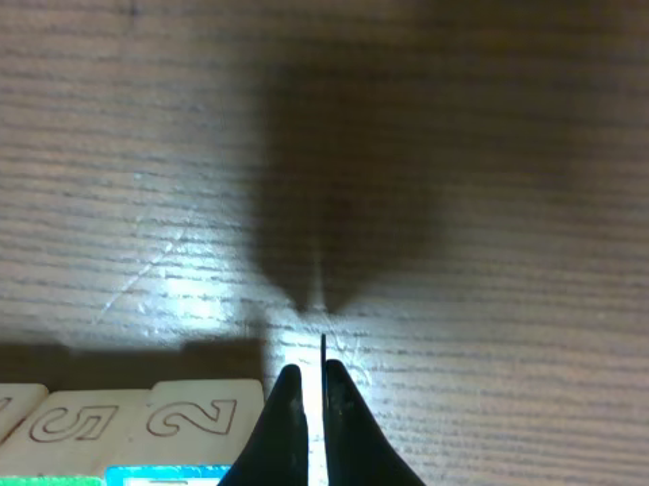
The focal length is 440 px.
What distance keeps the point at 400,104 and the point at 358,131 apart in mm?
11

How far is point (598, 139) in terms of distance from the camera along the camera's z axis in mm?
99

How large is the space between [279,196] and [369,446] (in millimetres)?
59

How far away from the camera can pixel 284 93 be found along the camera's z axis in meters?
0.10

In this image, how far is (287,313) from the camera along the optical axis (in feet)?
0.36

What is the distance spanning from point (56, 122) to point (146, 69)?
25mm

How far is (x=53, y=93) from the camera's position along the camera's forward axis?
3.77 inches

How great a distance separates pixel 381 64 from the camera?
0.09m

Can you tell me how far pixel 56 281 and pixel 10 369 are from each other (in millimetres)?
32

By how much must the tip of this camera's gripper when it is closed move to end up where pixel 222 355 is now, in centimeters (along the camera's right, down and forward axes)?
(-2.2, -0.5, 2.0)

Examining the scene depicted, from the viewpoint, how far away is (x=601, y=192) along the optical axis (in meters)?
0.10

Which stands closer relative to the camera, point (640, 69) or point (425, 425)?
point (640, 69)

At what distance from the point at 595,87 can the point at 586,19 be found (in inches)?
0.55

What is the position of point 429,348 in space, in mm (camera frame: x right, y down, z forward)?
(27, 27, 114)

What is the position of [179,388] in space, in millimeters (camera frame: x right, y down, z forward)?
(-38, 38, 113)

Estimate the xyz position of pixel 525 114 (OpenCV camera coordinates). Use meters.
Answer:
(0.044, -0.028, 0.097)

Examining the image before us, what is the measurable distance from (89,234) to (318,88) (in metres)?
0.07

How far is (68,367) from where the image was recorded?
0.12m

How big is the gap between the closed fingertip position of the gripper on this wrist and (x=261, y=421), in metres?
0.03

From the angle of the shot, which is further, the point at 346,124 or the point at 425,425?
the point at 425,425

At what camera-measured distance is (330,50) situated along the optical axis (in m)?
0.09

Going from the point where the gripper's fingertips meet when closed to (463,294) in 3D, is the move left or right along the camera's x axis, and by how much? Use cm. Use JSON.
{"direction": "right", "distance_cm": 3.9}

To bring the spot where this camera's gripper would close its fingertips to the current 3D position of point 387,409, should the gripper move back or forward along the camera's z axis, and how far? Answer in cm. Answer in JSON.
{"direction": "forward", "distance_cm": 2.5}

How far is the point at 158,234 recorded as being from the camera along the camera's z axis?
10.5 centimetres
